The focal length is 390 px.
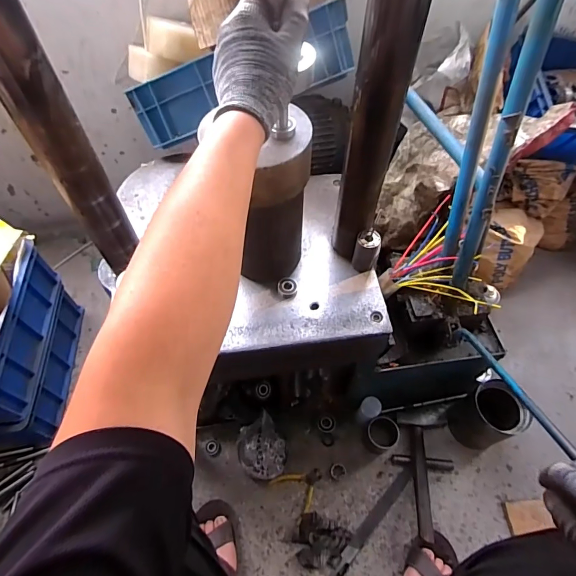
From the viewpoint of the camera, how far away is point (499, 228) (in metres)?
1.069

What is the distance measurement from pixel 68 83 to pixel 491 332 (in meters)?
1.154

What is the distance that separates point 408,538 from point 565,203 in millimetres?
1034

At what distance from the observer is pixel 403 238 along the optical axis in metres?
0.832

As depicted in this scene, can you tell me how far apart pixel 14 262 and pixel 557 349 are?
4.616ft

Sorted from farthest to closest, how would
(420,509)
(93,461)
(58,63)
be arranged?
1. (58,63)
2. (420,509)
3. (93,461)

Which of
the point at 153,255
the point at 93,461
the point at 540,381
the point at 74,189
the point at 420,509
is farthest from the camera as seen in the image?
the point at 540,381

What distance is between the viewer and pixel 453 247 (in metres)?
0.695

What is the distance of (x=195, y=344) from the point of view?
277 mm

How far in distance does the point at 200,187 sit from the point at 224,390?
666 mm

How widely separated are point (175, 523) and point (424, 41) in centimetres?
120.0

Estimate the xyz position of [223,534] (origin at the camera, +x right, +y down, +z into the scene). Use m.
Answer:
(-0.138, 0.526, 0.829)

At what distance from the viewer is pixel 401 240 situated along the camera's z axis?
83.4 centimetres

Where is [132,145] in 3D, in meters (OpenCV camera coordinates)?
(-0.459, -0.419, 1.145)

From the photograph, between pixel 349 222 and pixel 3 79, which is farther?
pixel 349 222

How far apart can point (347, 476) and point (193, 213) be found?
815 mm

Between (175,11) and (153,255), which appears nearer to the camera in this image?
(153,255)

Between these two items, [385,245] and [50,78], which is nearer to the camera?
[50,78]

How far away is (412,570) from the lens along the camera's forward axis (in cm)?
79.7

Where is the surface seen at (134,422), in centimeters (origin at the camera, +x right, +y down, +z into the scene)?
(-9.5, 8.3, 23.9)

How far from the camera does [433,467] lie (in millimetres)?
914

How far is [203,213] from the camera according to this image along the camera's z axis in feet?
1.016

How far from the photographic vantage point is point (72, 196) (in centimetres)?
52.0
